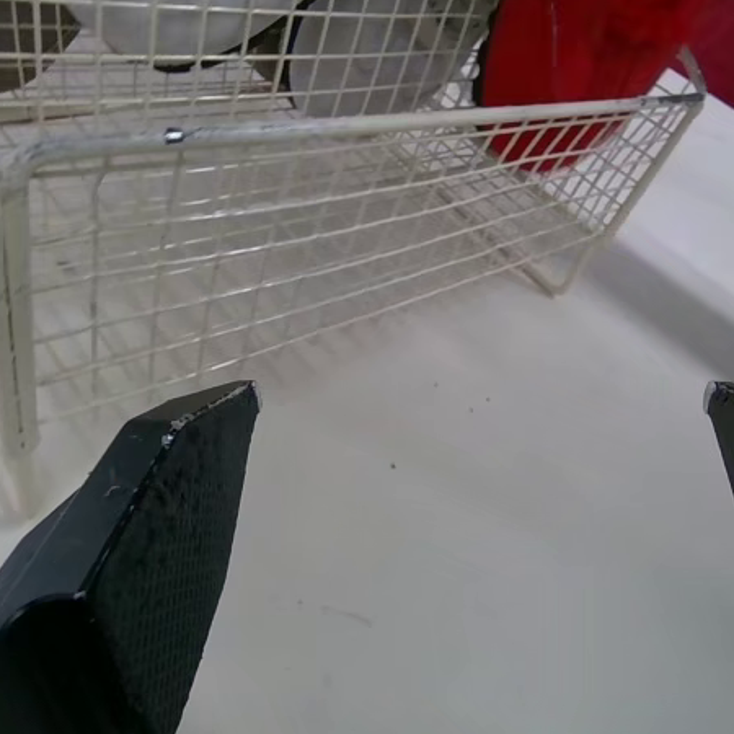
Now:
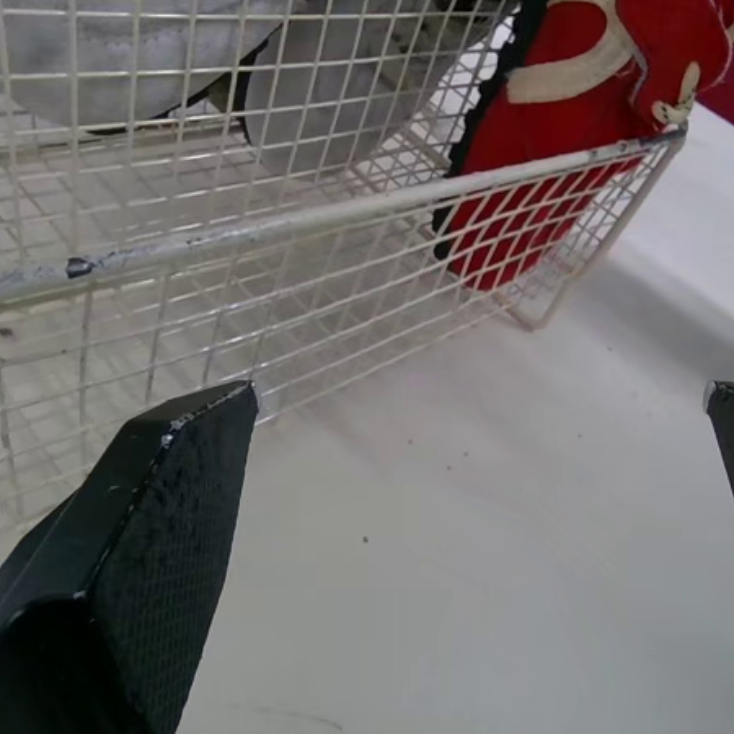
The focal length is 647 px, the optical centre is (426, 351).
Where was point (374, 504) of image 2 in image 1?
[401, 432]
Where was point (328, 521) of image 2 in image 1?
[359, 442]
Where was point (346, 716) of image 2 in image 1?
[375, 604]
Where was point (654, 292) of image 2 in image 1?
[671, 270]
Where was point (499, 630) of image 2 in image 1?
[517, 547]
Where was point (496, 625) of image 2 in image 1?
[514, 542]
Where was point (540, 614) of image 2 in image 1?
[556, 536]
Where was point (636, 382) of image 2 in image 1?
[651, 347]
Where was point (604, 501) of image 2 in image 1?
[618, 446]
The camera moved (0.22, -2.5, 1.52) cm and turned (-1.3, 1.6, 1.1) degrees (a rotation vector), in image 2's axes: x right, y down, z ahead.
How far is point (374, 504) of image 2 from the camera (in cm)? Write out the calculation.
In image 1: (401, 432)
Lens distortion: small
With the camera's turn undone = (401, 432) rotated by (1.3, -1.6, -1.1) degrees = (384, 418)
Shift in y = 418 − 504 = -86 px
Pixels from centre = 418 − 351 = 67 px
Depth = (focal length × move down − pixels from centre × move ahead) ÷ shift = (647 × (-2.5) − 67 × 1.52) ÷ (-86) = (-1617.5 − 101.84) ÷ (-86) = -1719.34 ÷ (-86) = 20.0 cm
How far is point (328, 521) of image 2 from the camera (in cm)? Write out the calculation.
In image 1: (359, 442)
Lens distortion: small
With the camera's turn undone = (359, 442) rotated by (1.3, -1.6, -1.1) degrees = (343, 429)
Shift in y = 429 − 521 = -92 px
Pixels from centre = 429 − 351 = 78 px
Depth = (focal length × move down − pixels from centre × move ahead) ÷ shift = (647 × (-2.5) − 78 × 1.52) ÷ (-92) = (-1617.5 − 118.56) ÷ (-92) = -1736.06 ÷ (-92) = 18.9 cm
